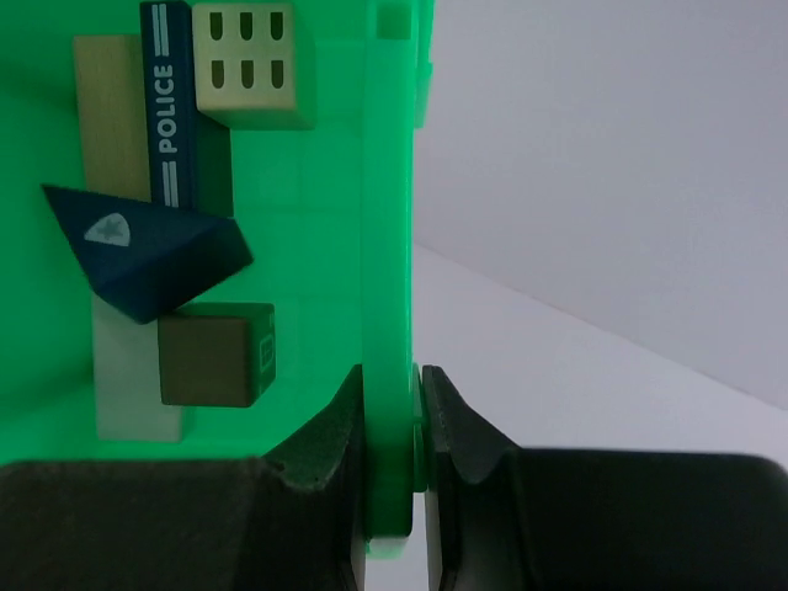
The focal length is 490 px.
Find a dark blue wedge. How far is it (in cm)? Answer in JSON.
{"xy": [142, 253], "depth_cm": 17.9}
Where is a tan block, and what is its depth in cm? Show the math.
Location: (112, 104)
Edge pixels: (106, 36), (117, 195)
Apparent span = √((117 − 106)² + (195 − 36)²) = 159 px
True span ≈ 5.7 cm
Distance from the camera = focal length × true span ÷ apparent span = 490 × 5.7 ÷ 159 = 17.6 cm
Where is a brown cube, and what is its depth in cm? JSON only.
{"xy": [212, 357], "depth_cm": 19.2}
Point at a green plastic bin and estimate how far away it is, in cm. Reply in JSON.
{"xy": [392, 185], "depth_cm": 10.4}
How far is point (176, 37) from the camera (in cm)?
17.4
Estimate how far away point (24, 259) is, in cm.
17.5
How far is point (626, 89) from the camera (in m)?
0.39
